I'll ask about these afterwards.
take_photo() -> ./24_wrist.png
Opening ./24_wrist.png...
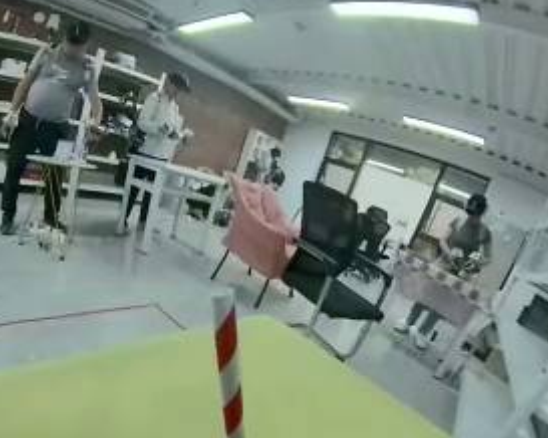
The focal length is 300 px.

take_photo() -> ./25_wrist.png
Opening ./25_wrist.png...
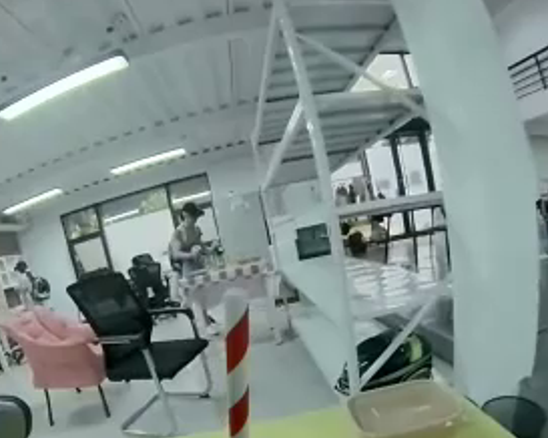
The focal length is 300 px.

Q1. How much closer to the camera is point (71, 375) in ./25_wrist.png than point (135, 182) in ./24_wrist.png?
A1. 1.21 metres.

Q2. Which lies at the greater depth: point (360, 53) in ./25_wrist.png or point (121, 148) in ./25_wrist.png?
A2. Point (121, 148) in ./25_wrist.png.

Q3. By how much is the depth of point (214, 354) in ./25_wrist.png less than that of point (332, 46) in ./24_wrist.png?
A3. 1.58 metres.

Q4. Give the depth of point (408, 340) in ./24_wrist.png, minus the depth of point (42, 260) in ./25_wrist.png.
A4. -1.90 metres.

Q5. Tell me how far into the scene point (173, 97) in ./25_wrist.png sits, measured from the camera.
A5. Around 3.89 metres.

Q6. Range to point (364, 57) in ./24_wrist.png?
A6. Around 4.22 metres.

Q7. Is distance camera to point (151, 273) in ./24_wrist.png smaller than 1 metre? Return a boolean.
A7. False

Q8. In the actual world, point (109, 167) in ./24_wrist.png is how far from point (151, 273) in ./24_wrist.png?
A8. Around 3.02 metres.

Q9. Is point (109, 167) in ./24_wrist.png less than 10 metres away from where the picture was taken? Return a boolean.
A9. True

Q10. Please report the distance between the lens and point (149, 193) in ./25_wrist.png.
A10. Around 5.22 metres.

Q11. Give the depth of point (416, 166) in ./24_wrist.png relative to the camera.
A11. Around 5.85 metres.

